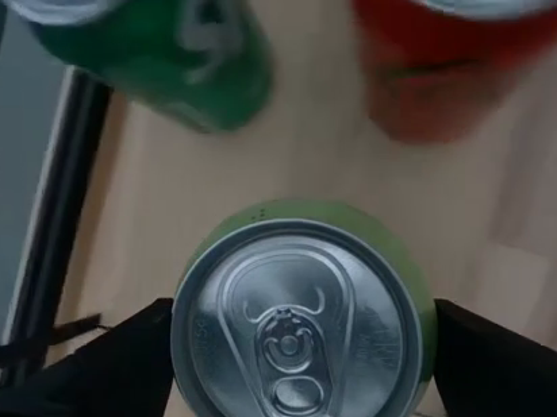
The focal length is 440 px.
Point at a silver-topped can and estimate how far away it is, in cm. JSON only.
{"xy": [306, 319], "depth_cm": 9.1}
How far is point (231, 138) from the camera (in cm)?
23.1
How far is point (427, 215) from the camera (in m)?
0.208
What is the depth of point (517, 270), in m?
0.240
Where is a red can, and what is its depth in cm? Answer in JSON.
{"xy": [446, 49], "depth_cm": 10.8}
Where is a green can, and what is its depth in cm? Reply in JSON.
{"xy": [176, 51], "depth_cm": 13.9}
